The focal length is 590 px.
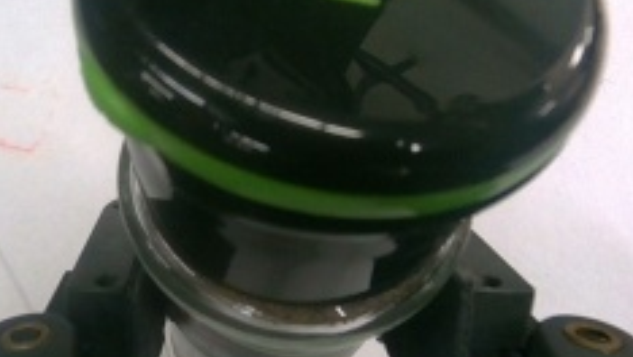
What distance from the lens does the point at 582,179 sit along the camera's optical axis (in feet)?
0.638

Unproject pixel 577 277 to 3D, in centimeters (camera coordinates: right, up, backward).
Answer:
(7.2, -2.8, -17.8)

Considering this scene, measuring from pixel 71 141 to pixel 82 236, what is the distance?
0.114 ft

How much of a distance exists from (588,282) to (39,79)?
182 mm

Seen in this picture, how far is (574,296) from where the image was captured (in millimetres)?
175

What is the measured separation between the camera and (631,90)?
0.214 meters

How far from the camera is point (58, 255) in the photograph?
0.161 m

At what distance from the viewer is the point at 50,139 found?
0.180 metres

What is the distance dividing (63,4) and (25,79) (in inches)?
1.46

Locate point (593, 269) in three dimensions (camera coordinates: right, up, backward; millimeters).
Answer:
(77, -26, -179)

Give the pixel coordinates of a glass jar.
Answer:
[282,339]

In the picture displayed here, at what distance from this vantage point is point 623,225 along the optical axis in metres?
0.188

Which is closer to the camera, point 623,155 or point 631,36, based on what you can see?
point 623,155

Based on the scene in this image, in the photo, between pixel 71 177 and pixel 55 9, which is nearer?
pixel 71 177

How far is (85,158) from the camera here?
179mm

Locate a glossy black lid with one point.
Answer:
(350, 28)

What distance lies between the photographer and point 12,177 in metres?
0.172

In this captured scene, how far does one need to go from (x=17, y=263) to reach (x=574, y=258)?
6.32 inches
